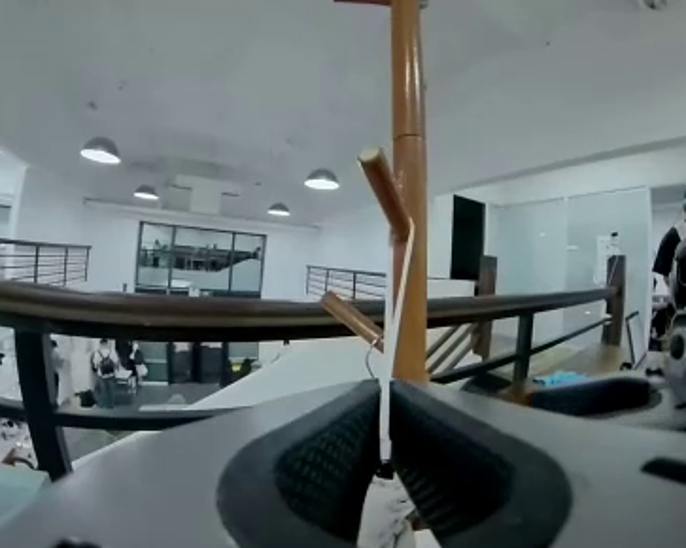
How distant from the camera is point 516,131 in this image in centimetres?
256.1

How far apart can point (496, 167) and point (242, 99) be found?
3.508 m

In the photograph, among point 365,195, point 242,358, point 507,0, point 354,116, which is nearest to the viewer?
point 507,0

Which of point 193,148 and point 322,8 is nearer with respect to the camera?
point 322,8

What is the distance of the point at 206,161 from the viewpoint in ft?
17.784

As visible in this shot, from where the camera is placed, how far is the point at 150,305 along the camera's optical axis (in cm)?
47.7

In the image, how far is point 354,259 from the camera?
5.773m

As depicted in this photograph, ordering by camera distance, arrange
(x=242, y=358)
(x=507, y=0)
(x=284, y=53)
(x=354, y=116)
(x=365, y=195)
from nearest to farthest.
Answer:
(x=507, y=0), (x=284, y=53), (x=354, y=116), (x=365, y=195), (x=242, y=358)

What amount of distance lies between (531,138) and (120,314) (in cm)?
345.8

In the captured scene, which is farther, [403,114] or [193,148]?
[193,148]

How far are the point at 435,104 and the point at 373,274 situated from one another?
3022 mm

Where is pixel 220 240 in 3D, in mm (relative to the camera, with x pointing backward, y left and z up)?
(-6497, 2883, 731)

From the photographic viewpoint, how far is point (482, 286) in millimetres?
3013

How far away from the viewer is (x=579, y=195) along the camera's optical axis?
133.57 inches

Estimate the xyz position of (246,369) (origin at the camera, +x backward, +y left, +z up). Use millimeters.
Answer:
(-6666, 2301, -2280)

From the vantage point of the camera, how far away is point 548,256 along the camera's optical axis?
386.3cm

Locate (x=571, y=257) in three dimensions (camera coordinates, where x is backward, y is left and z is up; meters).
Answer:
(-3.548, -3.467, 0.170)

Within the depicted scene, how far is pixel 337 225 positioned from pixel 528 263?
3889 mm

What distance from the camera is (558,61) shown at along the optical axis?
6.483 feet

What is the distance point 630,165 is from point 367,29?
3798 mm

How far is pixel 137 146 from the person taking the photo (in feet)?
14.940

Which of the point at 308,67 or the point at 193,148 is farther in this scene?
the point at 193,148

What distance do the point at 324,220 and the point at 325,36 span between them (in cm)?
424.1
